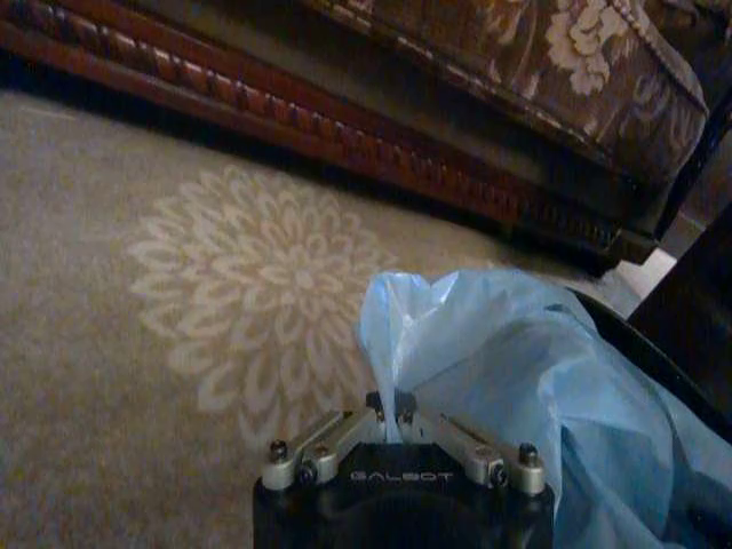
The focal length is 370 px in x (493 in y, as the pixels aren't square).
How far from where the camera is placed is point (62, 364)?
341 millimetres

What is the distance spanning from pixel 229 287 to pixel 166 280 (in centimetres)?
7.3

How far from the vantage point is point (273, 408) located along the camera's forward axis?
0.415m

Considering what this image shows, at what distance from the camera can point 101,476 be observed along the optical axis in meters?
0.305

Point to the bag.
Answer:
(503, 384)

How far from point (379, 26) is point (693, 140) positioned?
0.847m

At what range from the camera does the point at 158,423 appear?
34.9cm

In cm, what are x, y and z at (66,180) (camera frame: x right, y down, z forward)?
(-38.8, -9.4, 46.8)

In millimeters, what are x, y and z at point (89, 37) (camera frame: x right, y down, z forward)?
(-348, -223, 454)

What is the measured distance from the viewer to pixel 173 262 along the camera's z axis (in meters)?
0.468

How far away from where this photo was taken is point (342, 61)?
58.4 centimetres

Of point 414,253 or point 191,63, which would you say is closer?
point 191,63

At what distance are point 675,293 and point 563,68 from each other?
12.54 inches

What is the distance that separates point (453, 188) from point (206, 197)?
47.7 cm

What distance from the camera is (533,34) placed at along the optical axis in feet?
1.870

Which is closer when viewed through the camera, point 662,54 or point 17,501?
point 17,501

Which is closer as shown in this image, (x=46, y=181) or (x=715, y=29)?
(x=46, y=181)

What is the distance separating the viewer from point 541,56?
1.940 ft
